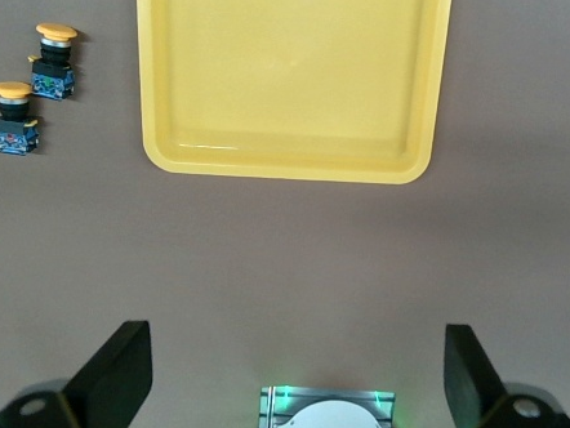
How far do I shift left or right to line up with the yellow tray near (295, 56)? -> Left: 32 millimetres.
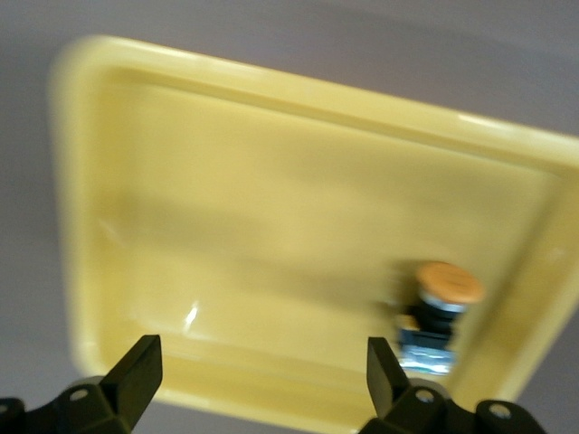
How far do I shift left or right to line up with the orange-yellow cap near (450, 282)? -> Right: 115 millimetres.
